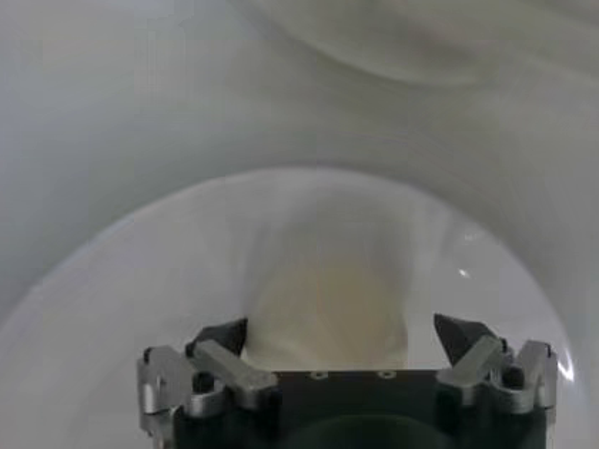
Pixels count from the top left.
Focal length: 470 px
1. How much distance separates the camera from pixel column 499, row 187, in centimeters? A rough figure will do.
26 cm.
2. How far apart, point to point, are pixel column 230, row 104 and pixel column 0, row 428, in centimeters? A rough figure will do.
17 cm.
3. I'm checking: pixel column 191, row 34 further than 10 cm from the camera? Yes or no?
Yes.
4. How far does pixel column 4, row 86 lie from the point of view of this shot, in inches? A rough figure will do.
8 in.
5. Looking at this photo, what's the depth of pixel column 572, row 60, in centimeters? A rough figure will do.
27 cm.
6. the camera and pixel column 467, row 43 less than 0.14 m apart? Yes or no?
No.
